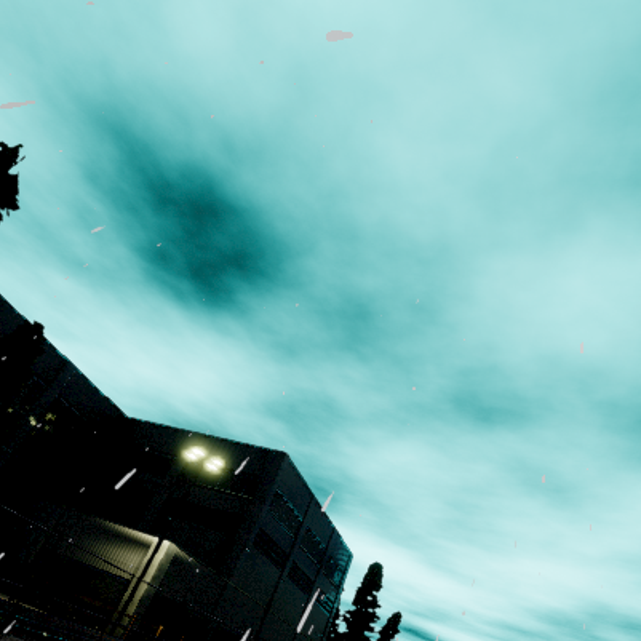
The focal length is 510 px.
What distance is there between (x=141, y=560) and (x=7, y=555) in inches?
359

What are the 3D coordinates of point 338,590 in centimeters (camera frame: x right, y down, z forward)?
(195, 3022, 5236)

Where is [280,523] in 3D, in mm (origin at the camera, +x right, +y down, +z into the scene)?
(-3138, 16689, 39059)

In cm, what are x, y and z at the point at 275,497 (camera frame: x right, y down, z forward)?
(-341, 1426, 3825)

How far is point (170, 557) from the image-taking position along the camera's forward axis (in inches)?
1071

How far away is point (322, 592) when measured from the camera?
48.4 meters

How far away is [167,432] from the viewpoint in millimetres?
43189

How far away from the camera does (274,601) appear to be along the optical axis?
38.8 metres

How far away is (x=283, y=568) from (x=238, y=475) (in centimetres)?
921

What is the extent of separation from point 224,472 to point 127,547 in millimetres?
11809

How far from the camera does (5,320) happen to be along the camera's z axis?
35.7 metres

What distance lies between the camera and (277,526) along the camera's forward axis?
38620mm

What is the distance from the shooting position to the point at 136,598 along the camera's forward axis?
25315 millimetres

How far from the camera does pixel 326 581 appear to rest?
4932 cm

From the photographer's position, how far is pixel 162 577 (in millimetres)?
26705

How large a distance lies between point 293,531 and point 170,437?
13.1 m
